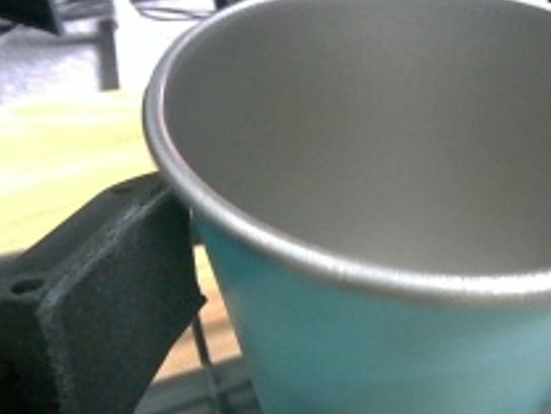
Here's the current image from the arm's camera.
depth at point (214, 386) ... 21.2 centimetres
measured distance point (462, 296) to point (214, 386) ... 17.4 centimetres
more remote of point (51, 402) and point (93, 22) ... point (93, 22)
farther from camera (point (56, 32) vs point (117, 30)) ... point (117, 30)
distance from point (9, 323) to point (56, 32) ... 159.1 centimetres
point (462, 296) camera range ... 5.1 centimetres
